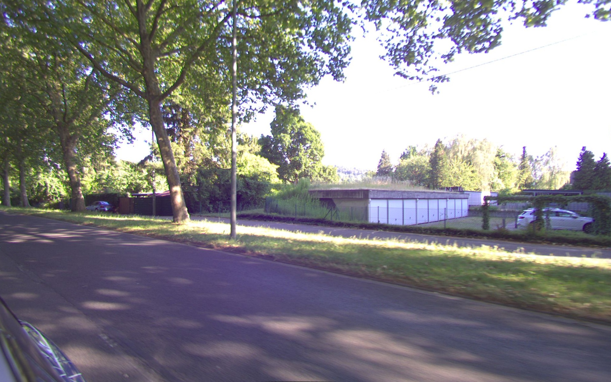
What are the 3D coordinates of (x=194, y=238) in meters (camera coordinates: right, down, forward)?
(-3.26, 1.46, 9.79)

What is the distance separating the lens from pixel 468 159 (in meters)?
68.9

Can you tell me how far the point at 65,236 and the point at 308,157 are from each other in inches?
1513

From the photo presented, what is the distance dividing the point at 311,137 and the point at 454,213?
2078 cm

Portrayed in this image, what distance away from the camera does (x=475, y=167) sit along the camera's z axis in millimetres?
65809

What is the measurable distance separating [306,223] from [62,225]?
12.7 m

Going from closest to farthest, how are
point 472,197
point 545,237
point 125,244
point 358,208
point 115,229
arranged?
point 125,244
point 545,237
point 115,229
point 358,208
point 472,197

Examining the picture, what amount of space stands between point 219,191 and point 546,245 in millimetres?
22738

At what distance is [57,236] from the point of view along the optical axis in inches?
475

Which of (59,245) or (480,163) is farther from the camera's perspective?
(480,163)

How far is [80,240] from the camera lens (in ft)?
35.0

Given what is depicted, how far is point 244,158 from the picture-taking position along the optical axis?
3128 cm

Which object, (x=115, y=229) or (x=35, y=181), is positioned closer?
(x=115, y=229)

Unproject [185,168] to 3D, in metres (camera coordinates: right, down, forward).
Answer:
(-9.07, -1.64, 25.03)

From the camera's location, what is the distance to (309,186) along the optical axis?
1019 inches

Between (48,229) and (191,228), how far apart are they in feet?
23.8

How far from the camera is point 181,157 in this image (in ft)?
82.6

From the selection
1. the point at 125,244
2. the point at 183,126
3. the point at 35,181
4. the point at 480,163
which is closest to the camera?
the point at 125,244

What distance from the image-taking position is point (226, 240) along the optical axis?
30.6 feet

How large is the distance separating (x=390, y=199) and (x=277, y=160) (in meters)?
27.4

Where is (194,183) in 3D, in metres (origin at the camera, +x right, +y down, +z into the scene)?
(-8.46, -0.48, 25.30)

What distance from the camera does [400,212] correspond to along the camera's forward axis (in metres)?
24.7
